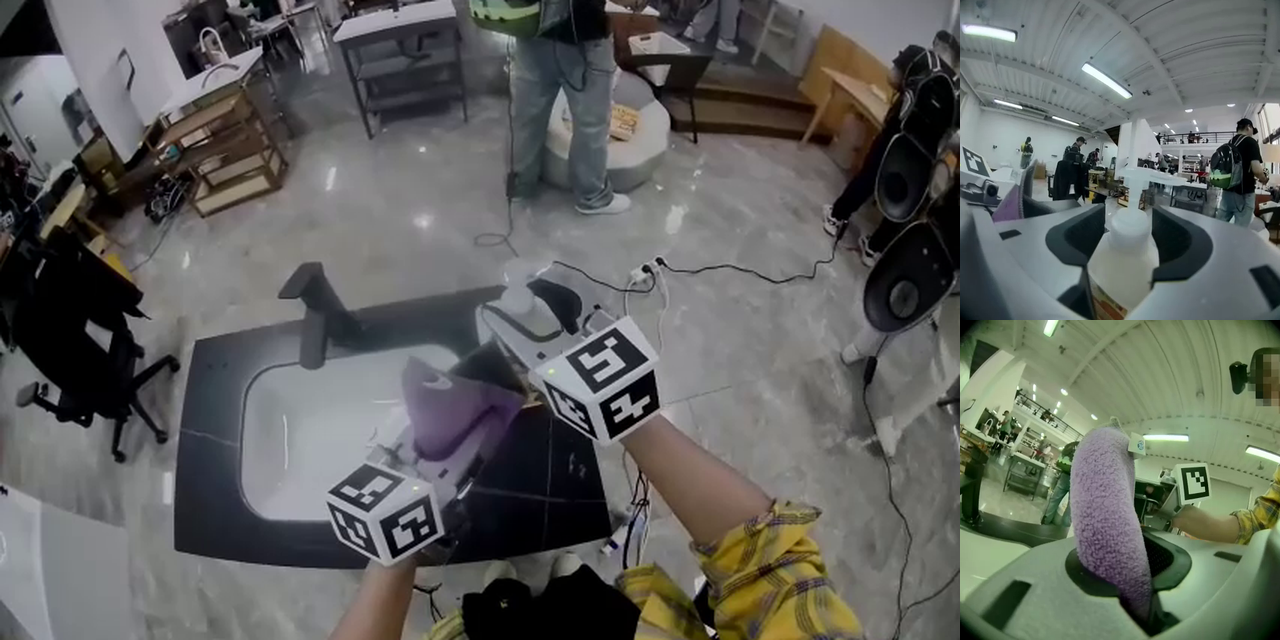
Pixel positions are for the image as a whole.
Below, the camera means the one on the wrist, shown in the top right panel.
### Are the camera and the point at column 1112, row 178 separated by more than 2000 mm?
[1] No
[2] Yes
2

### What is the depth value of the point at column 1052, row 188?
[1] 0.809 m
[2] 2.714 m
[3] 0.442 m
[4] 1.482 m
4

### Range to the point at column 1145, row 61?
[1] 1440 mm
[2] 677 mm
1

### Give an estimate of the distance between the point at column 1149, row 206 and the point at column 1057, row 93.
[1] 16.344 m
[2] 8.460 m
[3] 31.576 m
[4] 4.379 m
4

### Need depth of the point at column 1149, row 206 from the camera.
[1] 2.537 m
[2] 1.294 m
1

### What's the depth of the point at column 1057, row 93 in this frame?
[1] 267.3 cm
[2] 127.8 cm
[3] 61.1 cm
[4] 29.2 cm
1

